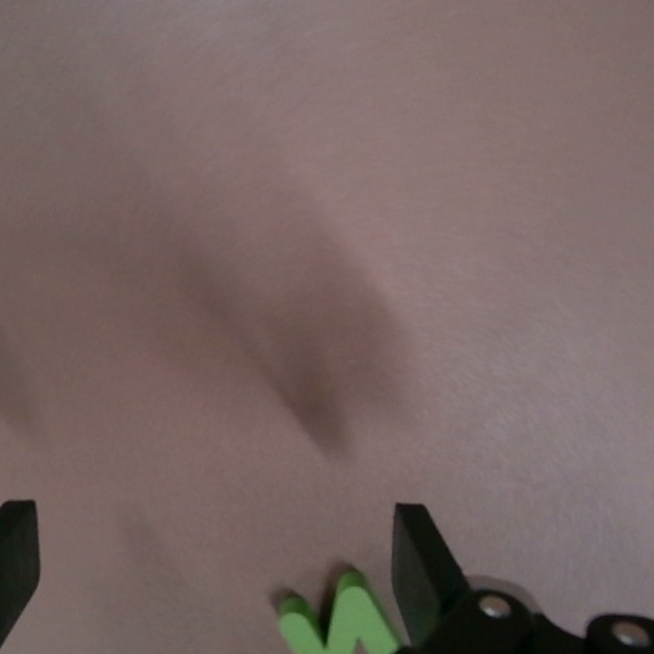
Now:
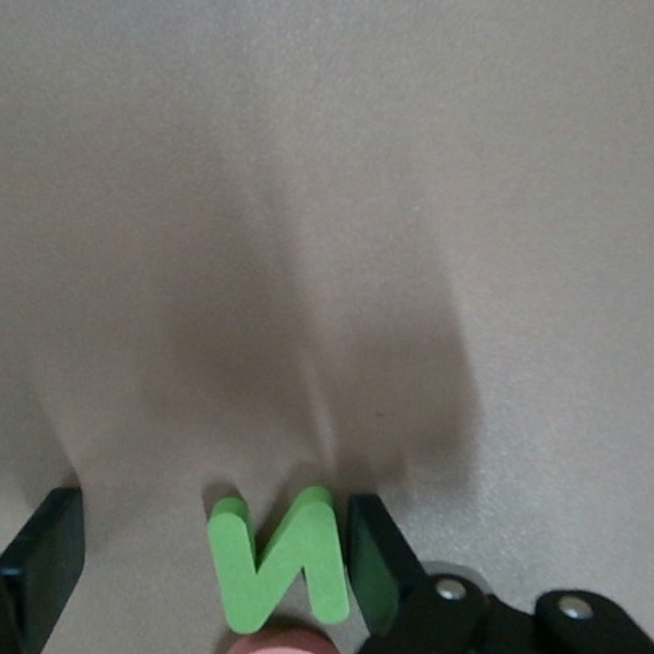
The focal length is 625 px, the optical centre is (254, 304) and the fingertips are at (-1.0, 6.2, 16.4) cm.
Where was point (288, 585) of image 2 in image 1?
out of view
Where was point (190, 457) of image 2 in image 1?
[246, 559]
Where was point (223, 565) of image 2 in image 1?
[300, 651]
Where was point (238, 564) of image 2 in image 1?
[310, 647]
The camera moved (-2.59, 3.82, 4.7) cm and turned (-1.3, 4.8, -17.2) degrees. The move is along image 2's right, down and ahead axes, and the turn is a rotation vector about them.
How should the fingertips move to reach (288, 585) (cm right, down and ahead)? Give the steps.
Same point in image 1: out of view, so can't triangulate
Depth by eye ≈ 14.5 cm
Right of the camera = (x - centre x) * depth / focal length = (288 - 254) * 14.5 / 625 = 0.8 cm
Down from the camera = (y - centre y) * depth / focal length = (585 - 304) * 14.5 / 625 = 6.5 cm
Offset = (right, down, depth) - fingertips = (0.8, 6.5, 14.5) - (-1.0, 6.2, 16.4) = (1.8, 0.3, -1.9) cm
Would closing now pinch that exact spot? yes
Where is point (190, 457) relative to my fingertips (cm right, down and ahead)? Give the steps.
Same point in image 1: (246, 559)
Lens distortion: small
With the camera's turn undone = (246, 559) rotated by (1.3, -4.8, 17.2) degrees = (121, 524)
Disparity in x = 121 - 190 = -69 px
Pixels from centre = 121 - 254 = -133 px
Depth = (focal length * move right - pixels from centre * move ahead) / disparity = (625 * (-2.59) - (-133) * 4.7) / (-69) = (-1618.75 - (-625.1)) / (-69) = -993.65 / (-69) = 14.4 cm
Right of the camera = (x - centre x) * depth / focal length = (190 - 254) * 14.4 / 625 = -1.5 cm
Down from the camera = (y - centre y) * depth / focal length = (457 - 304) * 14.4 / 625 = 3.5 cm
Offset = (right, down, depth) - fingertips = (-1.5, 3.5, 14.4) - (-1.0, 6.2, 16.4) = (-0.5, -2.7, -2.0) cm
Would closing now pinch that exact spot? no
